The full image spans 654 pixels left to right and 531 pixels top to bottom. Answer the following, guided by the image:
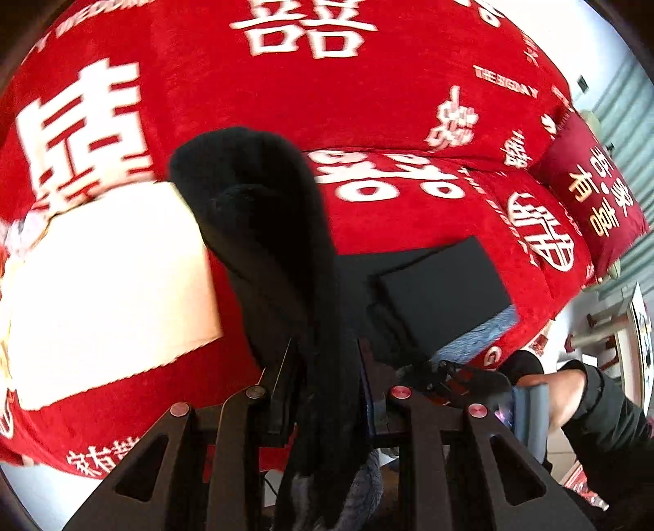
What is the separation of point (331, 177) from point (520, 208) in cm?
58.2

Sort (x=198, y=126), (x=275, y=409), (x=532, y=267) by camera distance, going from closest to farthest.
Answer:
(x=275, y=409) → (x=198, y=126) → (x=532, y=267)

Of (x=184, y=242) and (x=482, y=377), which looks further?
(x=184, y=242)

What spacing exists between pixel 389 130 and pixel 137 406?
67.4 centimetres

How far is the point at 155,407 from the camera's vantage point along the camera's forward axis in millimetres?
234

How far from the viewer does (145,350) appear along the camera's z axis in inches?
10.24

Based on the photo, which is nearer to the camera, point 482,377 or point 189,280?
point 482,377

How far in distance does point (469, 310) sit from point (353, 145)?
418 mm

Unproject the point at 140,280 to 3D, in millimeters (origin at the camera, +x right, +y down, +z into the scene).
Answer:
(-279, 3, 298)

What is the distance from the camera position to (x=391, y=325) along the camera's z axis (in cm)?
27.5

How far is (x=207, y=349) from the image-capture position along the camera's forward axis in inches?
11.02

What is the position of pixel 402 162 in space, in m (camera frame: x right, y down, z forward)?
(0.174, -0.274, 0.537)

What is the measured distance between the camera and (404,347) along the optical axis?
0.27m

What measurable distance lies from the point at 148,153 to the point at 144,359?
1.223 ft

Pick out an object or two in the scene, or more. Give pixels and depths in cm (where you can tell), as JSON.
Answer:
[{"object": "sofa cover", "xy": [327, 82], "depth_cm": 35.9}, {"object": "black pants", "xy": [266, 229]}, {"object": "red sofa", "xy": [507, 255], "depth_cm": 43.8}, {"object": "red cushion", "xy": [593, 192]}]

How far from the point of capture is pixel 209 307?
0.988ft

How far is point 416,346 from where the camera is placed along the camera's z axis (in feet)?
0.86

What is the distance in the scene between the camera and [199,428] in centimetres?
6.0
